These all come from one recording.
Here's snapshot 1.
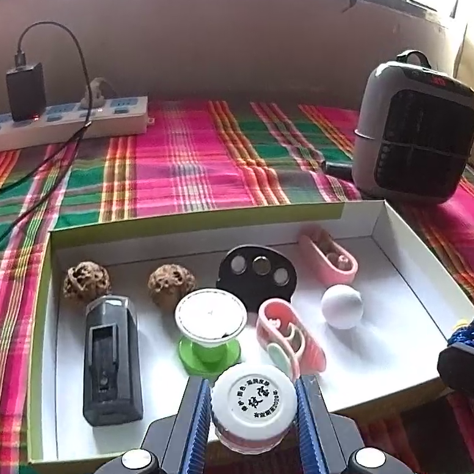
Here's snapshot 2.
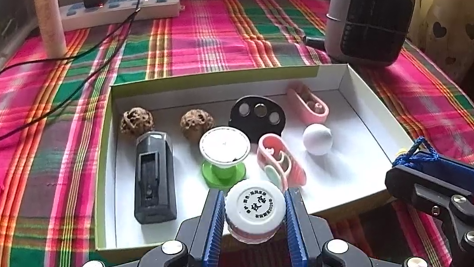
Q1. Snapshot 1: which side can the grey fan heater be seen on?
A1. Right

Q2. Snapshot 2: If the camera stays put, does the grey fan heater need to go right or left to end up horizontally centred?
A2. Left

